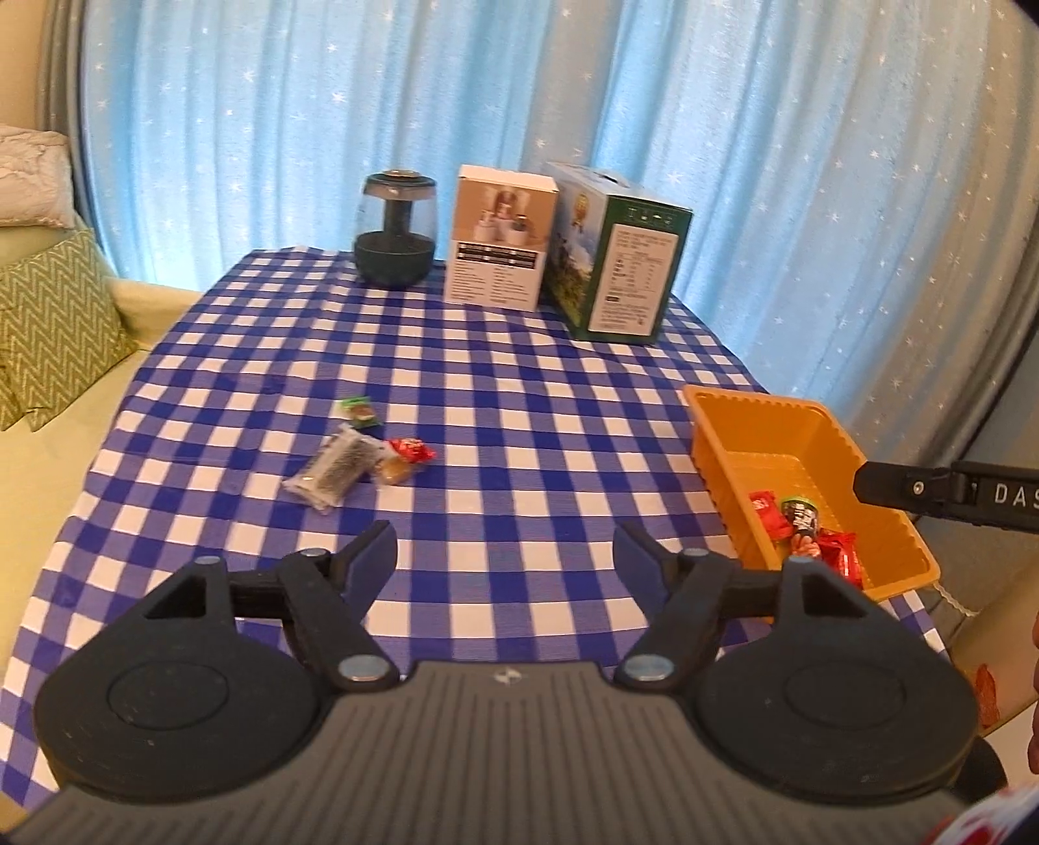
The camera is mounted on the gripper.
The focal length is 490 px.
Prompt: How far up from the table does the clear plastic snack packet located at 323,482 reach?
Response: It stands 2.1 cm high.

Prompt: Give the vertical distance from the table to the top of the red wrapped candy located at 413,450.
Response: It reaches 2.7 cm.

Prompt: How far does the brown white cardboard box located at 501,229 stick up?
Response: It's 18.0 cm tall.

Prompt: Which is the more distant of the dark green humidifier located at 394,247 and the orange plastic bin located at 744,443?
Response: The dark green humidifier sits farther back.

